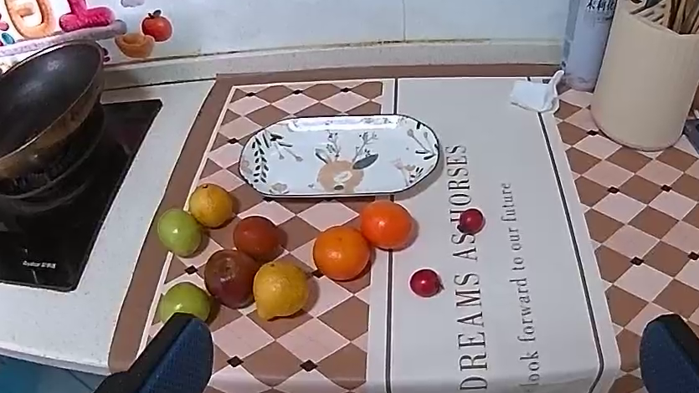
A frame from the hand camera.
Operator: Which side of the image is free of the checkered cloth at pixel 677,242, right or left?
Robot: left
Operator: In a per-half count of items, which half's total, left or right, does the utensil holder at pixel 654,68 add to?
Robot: right
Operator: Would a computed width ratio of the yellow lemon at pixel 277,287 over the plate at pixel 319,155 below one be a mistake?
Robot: no
